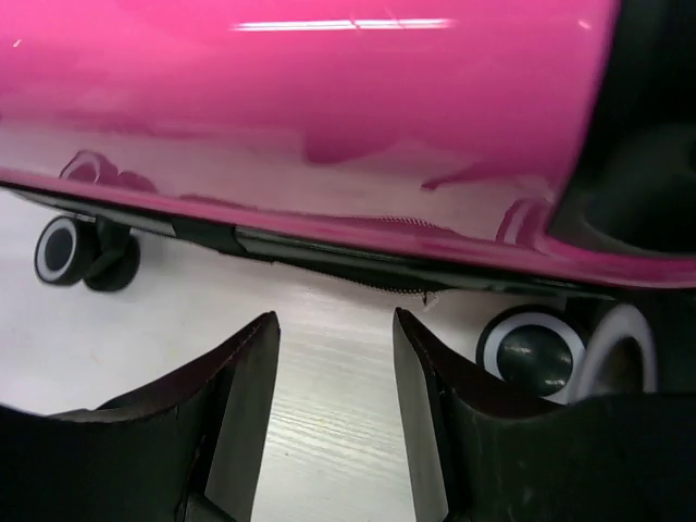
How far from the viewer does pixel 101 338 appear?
0.35 meters

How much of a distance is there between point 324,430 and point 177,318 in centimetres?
14.1

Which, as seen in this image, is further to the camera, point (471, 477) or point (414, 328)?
point (414, 328)

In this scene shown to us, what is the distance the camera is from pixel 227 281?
0.32 metres

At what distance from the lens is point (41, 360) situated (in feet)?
1.19

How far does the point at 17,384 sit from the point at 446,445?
0.43 meters

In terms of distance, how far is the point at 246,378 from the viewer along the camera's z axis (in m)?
0.10

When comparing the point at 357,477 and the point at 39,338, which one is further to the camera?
the point at 39,338

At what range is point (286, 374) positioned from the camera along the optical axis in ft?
0.96

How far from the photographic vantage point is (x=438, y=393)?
0.08 meters

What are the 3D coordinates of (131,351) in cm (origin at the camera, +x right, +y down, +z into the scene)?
(-17.2, 6.9, 33.6)

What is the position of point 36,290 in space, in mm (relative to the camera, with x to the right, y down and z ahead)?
(-279, 24, 378)

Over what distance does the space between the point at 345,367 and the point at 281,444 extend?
6.9 cm

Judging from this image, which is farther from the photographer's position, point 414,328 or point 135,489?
point 414,328

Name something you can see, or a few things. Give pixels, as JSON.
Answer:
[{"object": "wheel", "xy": [532, 353]}]

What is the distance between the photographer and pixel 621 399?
3.3 centimetres

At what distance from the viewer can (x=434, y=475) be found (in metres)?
0.08

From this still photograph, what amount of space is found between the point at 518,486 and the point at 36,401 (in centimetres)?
42.9
